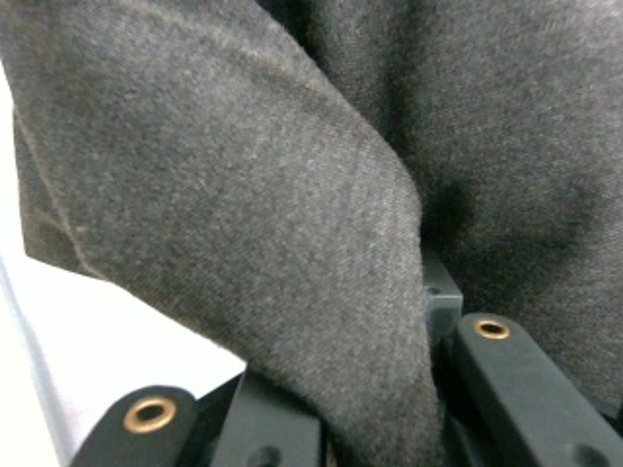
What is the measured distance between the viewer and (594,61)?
0.077 metres

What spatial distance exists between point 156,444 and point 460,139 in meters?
0.075

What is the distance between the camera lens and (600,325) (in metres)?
0.087

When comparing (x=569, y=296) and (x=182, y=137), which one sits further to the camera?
(x=569, y=296)

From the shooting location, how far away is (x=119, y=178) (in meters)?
0.065

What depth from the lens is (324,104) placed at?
0.235 ft

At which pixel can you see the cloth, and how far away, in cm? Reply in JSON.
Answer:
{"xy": [384, 195], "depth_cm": 7.2}

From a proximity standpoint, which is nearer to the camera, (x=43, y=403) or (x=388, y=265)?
(x=388, y=265)

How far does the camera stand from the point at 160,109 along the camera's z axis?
2.51 inches

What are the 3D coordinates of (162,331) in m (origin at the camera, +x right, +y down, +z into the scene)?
(-0.082, 0.054, 0.236)

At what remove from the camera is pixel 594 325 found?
0.087 metres

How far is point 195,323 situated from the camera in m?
0.067

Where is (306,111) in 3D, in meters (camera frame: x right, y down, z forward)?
(-0.001, -0.020, 0.070)

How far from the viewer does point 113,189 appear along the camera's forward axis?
6.5 cm

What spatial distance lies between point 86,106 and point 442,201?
6.9 centimetres

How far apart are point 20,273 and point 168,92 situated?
208 mm

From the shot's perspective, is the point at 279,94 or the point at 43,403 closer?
the point at 279,94
